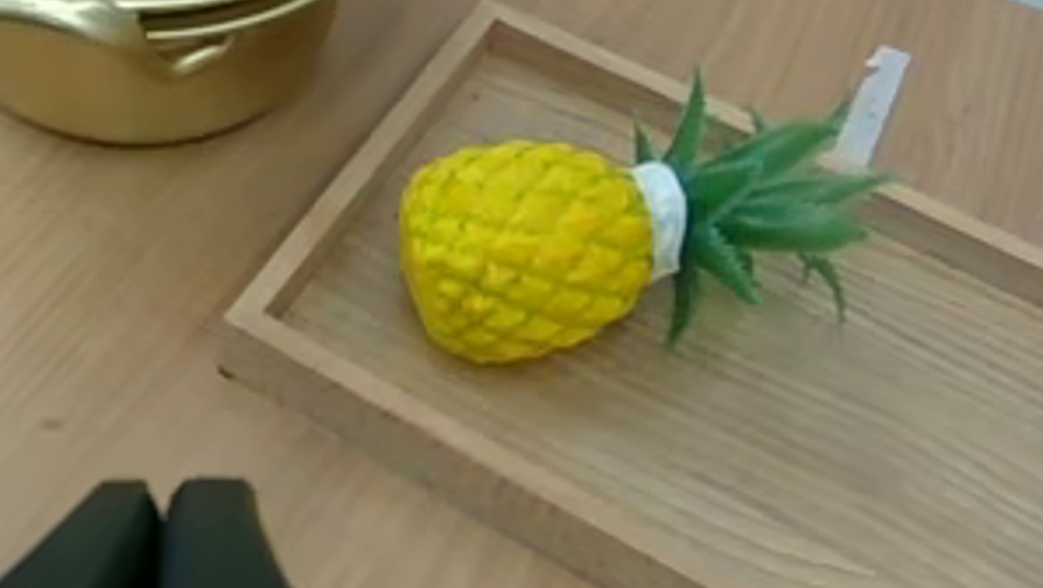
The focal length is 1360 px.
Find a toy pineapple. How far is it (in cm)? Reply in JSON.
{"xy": [537, 243], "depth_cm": 34.1}
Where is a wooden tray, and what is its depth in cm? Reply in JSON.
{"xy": [971, 509], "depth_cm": 36.4}
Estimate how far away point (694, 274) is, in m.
0.370
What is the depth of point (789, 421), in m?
0.378
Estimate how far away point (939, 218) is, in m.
0.413
